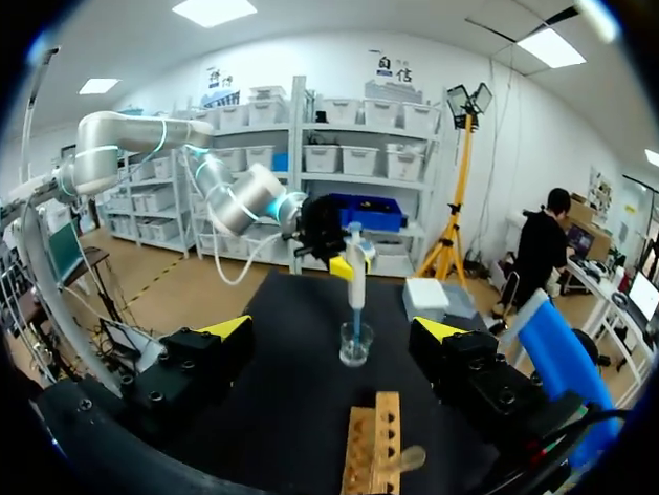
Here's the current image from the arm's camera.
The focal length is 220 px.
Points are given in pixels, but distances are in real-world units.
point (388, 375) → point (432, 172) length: 196.3cm
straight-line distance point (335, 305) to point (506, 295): 139.4cm
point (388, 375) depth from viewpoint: 39.1cm
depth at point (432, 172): 186.1cm
